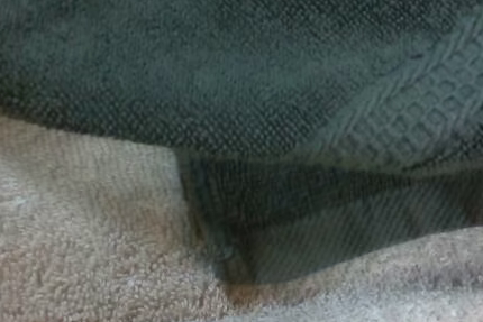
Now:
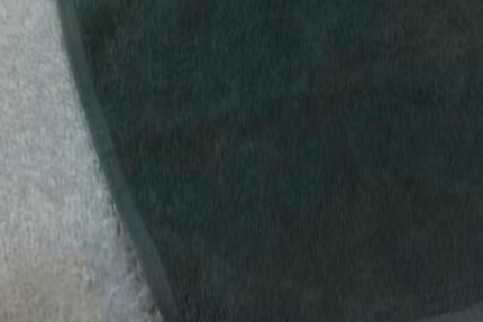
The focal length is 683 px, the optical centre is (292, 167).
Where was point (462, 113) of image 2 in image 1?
out of view
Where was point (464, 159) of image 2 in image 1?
out of view
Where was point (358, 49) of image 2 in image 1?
out of view
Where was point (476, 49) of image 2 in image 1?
out of view
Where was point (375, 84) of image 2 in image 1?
out of view
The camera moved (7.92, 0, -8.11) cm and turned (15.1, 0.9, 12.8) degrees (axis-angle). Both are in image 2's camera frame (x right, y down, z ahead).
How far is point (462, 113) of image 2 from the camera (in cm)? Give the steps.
Match in image 1: out of view, so can't triangulate
Depth by eye ≈ 33.1 cm
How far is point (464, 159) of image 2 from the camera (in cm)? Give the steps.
Match in image 1: out of view, so can't triangulate
Depth by eye ≈ 32.5 cm
